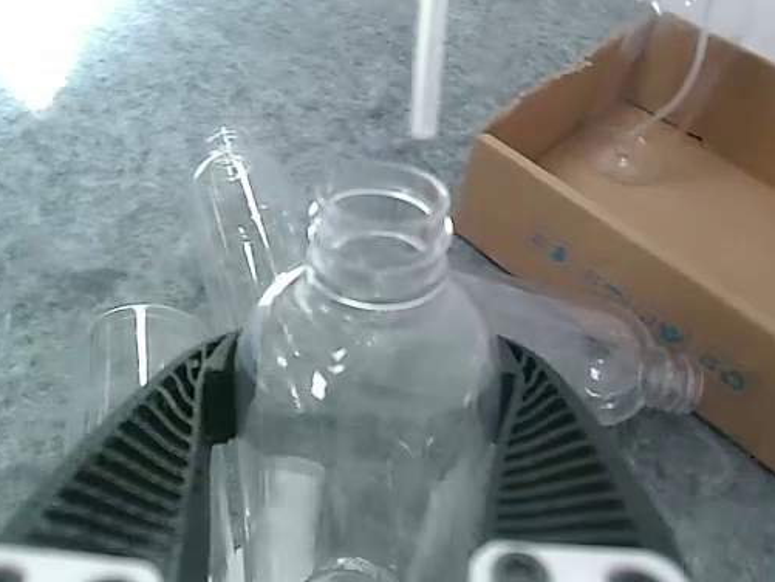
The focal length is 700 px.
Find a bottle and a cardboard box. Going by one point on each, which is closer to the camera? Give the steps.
Bottle: at (365, 361), depth ≈ 11.0 cm
Cardboard box: at (716, 249), depth ≈ 31.7 cm
Comparison: 11.0 < 31.7
Answer: bottle
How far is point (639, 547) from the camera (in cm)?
7.8
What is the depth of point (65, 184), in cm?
29.3
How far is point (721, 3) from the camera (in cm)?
28.7
